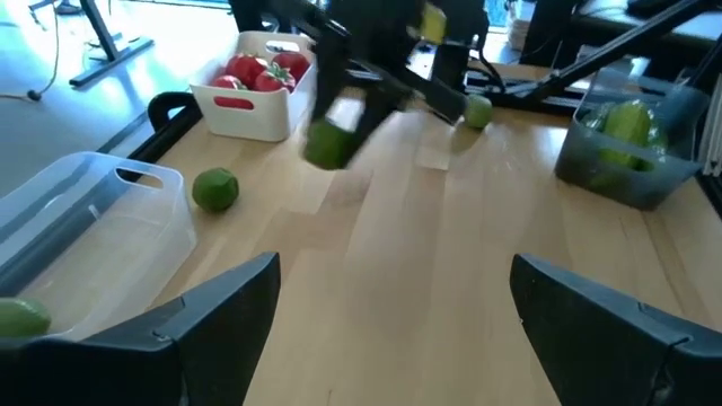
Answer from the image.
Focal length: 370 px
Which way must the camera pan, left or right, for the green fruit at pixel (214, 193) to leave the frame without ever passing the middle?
right
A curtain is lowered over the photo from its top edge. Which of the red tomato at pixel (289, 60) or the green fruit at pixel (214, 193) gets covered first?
the red tomato
